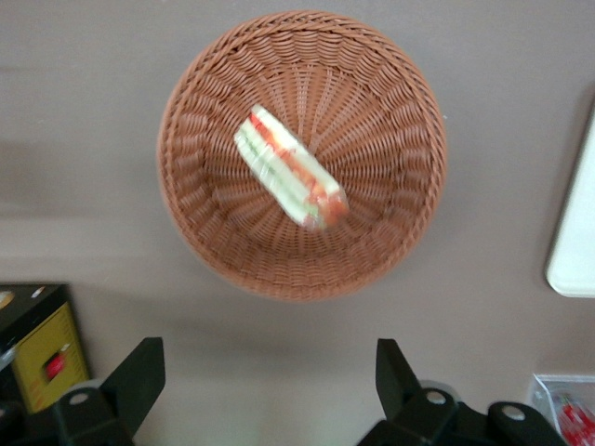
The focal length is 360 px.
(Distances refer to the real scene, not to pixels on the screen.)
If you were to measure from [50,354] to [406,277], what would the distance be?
1.480 ft

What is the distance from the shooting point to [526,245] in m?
0.446

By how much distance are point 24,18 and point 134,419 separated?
440mm

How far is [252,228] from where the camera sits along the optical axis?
432 mm

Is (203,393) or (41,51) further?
(203,393)

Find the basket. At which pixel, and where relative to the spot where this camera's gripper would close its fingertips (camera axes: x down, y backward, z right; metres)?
(390,111), offset (-0.177, -0.222, 0.109)

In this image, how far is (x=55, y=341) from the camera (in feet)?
1.456

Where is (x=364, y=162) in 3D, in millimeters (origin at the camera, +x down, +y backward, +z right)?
(-74, -404, 73)

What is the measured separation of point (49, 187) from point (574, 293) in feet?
2.182

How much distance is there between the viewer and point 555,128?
399 millimetres

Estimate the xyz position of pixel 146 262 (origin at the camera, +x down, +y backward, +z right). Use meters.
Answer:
(0.045, -0.465, -0.199)

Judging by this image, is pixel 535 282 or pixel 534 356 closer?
pixel 535 282

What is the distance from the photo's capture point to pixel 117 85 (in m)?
0.392

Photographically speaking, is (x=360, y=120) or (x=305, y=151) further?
(x=360, y=120)

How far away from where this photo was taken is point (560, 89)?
1.265 ft

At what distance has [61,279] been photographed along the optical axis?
0.474m

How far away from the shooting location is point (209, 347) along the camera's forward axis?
508 mm

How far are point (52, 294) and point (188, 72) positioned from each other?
1.065ft
